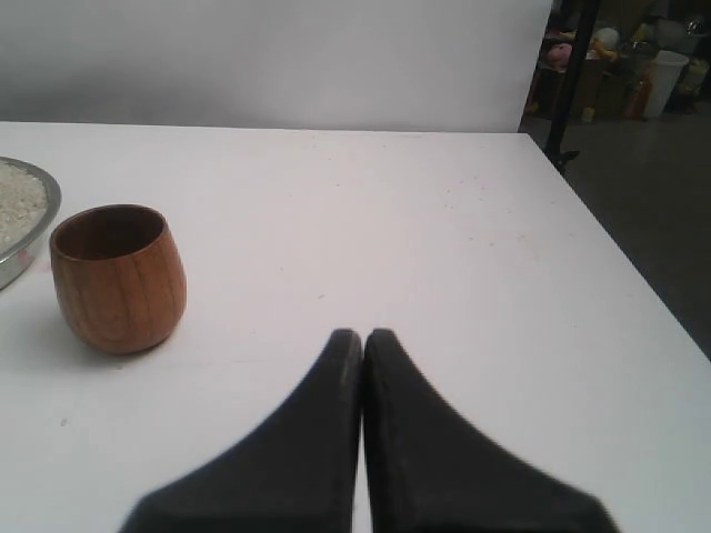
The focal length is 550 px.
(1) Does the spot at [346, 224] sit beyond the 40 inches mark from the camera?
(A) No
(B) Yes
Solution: A
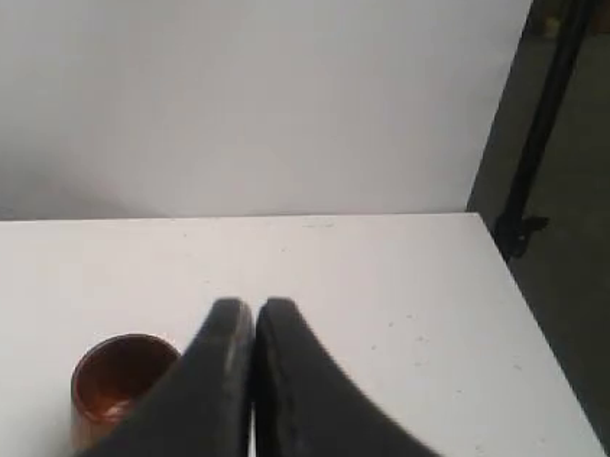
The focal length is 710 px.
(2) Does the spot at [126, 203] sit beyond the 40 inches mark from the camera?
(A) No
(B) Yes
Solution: A
